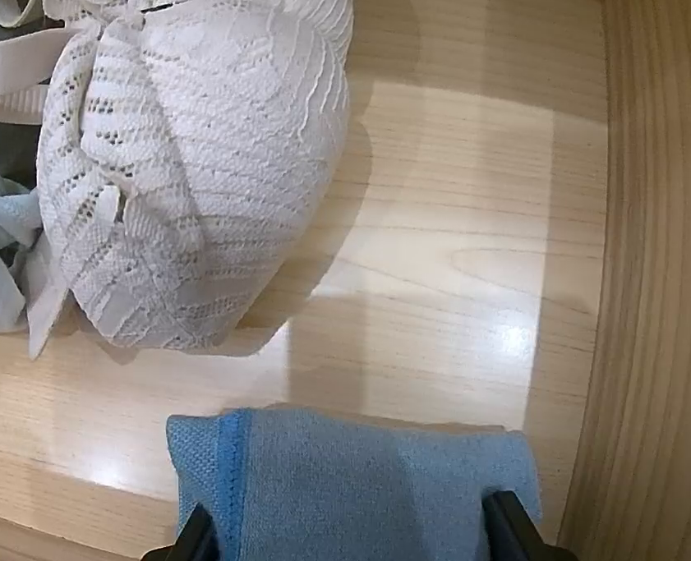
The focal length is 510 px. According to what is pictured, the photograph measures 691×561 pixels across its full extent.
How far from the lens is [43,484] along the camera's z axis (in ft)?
0.45

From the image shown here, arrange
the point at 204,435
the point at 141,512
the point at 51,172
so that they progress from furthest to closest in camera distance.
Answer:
the point at 141,512, the point at 204,435, the point at 51,172

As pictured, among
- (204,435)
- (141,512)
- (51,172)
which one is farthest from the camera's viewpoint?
(141,512)

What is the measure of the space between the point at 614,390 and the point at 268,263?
0.10 m

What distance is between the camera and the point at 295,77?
0.10m

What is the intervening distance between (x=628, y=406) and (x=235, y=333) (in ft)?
0.36

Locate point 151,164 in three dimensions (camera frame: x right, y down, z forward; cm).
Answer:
(-3.4, -2.1, 8.3)

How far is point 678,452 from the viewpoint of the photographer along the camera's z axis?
85 mm

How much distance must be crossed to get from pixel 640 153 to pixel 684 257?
42mm

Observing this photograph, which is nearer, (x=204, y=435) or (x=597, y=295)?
(x=204, y=435)

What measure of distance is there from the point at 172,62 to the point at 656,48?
4.85 inches

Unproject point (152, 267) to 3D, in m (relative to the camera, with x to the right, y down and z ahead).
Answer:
(-0.033, -0.003, 0.084)

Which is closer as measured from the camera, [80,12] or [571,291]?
[80,12]

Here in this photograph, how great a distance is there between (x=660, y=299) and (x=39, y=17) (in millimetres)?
175

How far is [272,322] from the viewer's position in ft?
0.46

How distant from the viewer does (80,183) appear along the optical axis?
0.08m

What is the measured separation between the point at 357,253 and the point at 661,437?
0.305ft

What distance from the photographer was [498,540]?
91 millimetres

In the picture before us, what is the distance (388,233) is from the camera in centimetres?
14.3

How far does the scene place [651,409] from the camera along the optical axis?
100 millimetres

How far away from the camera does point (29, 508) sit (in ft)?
0.45

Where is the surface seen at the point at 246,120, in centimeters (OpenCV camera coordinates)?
(-1.8, -3.0, 9.0)
